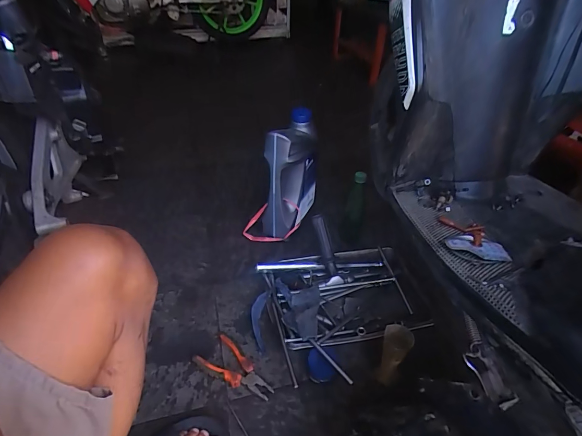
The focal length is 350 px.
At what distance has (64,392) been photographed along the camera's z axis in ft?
1.050

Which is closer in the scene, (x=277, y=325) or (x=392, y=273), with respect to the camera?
(x=277, y=325)

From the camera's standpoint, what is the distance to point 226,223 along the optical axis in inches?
40.49

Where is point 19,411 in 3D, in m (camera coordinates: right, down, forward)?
(-0.243, 0.173, 0.310)

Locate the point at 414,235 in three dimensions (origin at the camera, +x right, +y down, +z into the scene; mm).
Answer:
(227, 32, 636)

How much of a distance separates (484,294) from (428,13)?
493 millimetres

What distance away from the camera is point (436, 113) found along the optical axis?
2.219 ft

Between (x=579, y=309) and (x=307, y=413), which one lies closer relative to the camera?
(x=579, y=309)

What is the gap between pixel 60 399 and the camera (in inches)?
12.67

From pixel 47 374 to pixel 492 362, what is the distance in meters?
0.522

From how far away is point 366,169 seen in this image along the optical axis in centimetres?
119.1

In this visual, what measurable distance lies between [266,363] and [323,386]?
122 mm

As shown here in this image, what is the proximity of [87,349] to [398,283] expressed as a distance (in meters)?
0.673

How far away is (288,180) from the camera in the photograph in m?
0.889

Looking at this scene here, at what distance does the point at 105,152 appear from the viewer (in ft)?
4.115

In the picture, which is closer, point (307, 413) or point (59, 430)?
point (59, 430)

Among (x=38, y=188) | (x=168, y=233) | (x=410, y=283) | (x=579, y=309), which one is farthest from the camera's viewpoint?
(x=168, y=233)

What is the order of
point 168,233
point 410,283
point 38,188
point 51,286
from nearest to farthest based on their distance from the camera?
point 51,286, point 38,188, point 410,283, point 168,233

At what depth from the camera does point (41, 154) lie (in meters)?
0.764

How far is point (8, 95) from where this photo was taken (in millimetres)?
657

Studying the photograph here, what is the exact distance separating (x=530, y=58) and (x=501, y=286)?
0.443 meters

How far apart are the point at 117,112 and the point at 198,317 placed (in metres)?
0.932

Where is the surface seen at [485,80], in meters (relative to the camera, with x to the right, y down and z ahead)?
(0.369, -0.261, 0.659)
